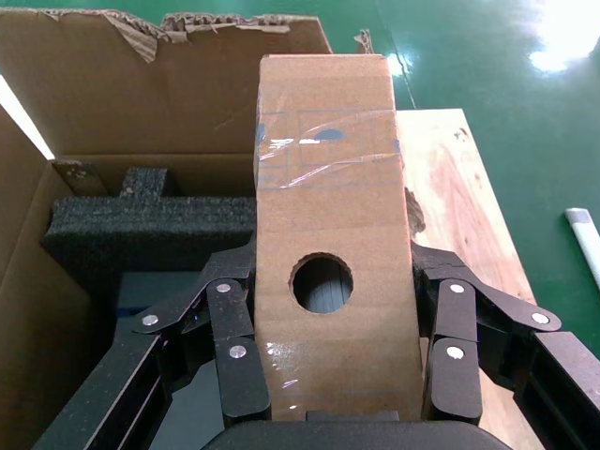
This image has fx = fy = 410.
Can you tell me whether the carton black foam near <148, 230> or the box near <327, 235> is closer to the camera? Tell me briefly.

Pretty sure it's the box.

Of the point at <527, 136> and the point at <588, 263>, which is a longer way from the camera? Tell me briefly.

It would be the point at <527, 136>.

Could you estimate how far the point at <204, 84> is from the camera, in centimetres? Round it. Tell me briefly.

It's about 35 cm away.

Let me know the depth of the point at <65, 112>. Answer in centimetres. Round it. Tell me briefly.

Looks like 37 cm.

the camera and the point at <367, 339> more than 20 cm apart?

No.

